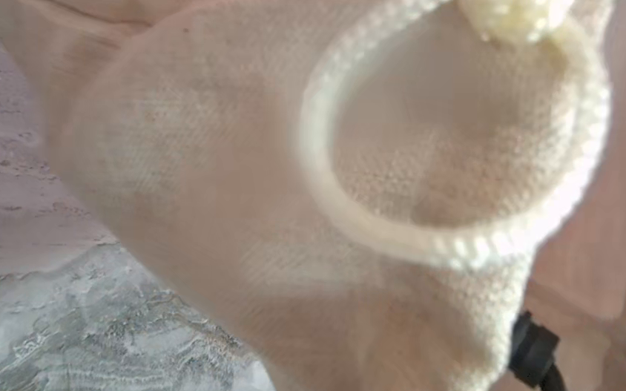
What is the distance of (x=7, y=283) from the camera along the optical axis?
247 mm

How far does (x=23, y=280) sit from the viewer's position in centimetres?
25.0

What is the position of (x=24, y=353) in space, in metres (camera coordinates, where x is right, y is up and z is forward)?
(-0.120, -0.063, 0.241)

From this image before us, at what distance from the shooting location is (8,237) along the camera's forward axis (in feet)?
0.83

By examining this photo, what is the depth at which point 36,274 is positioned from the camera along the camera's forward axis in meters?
0.25

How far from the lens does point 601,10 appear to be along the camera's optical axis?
2.33 inches

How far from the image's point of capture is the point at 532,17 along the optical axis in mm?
58

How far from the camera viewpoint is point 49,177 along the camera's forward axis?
27.4 cm

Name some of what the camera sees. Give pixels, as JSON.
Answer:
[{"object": "pouch", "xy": [232, 129]}]

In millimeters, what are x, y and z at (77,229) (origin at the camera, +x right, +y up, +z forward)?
(-112, -15, 271)

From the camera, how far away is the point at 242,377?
0.29 metres
